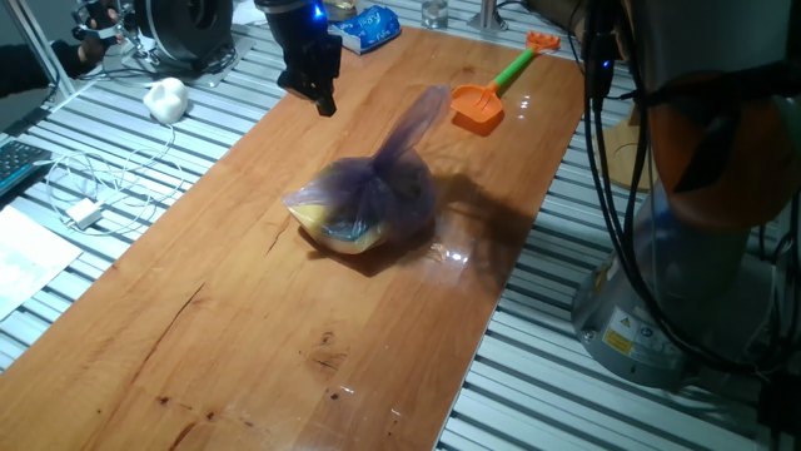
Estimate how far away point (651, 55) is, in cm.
50.0
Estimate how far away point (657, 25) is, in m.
0.484
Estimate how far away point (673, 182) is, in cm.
51.5
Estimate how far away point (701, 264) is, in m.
0.650
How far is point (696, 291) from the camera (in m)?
0.651
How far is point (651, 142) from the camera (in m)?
0.523
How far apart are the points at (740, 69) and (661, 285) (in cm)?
28.3
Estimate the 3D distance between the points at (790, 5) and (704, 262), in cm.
29.5
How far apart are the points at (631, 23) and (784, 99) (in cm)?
14.1
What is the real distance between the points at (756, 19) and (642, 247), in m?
0.299
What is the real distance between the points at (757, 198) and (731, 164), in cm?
3.8
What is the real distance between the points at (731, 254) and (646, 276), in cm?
14.7
